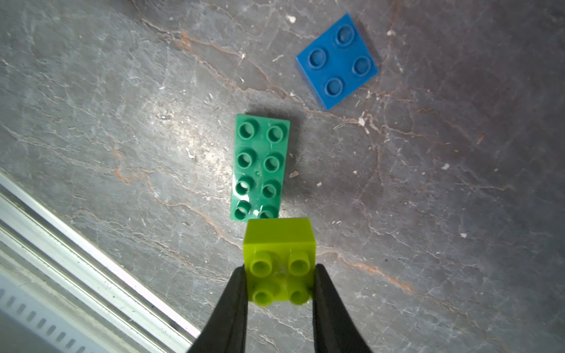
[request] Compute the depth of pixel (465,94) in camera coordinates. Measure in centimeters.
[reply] about 12.1 cm
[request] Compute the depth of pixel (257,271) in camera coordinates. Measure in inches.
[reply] about 3.4 in
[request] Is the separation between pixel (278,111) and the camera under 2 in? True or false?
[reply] false
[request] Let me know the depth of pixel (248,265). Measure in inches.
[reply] about 3.5 in
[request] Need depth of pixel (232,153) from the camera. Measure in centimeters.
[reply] about 13.9 cm
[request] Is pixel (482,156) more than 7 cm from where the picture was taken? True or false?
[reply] true
